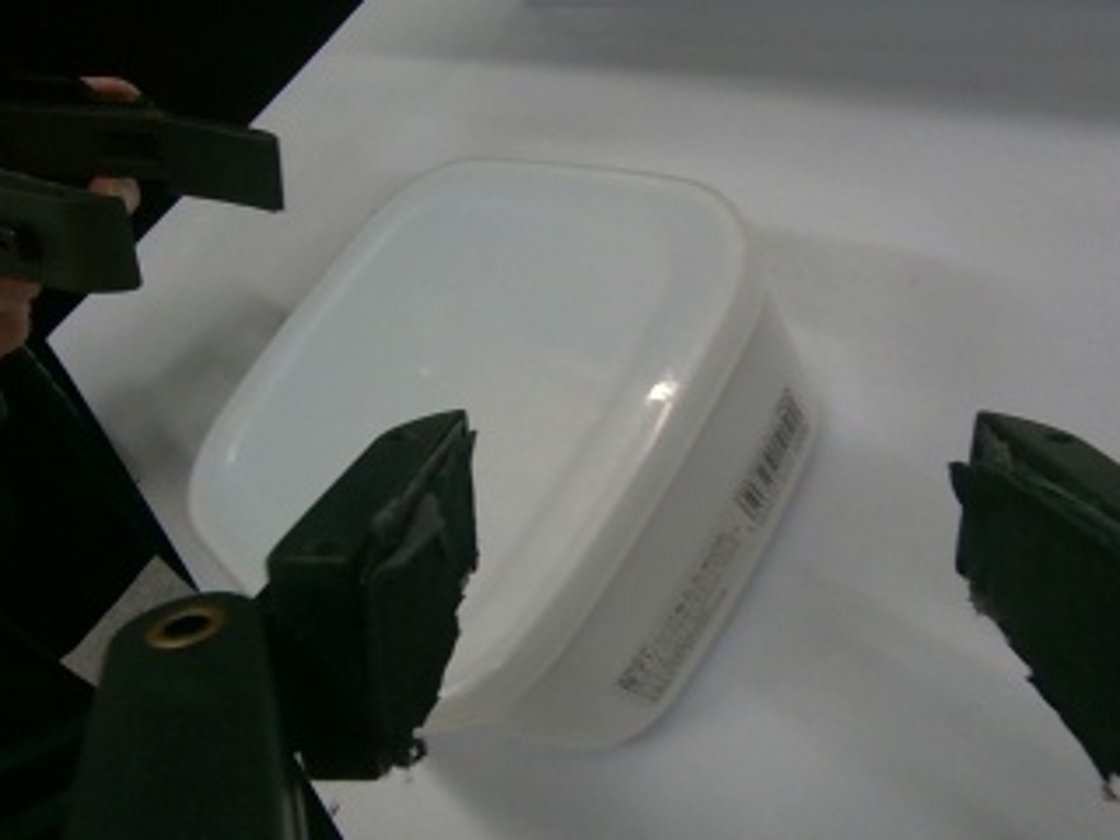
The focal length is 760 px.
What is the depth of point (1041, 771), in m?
0.135
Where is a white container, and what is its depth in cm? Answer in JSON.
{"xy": [537, 299], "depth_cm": 15.5}
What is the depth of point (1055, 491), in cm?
7.8
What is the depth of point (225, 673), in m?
0.061
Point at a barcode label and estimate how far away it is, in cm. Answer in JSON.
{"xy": [663, 656], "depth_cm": 16.4}
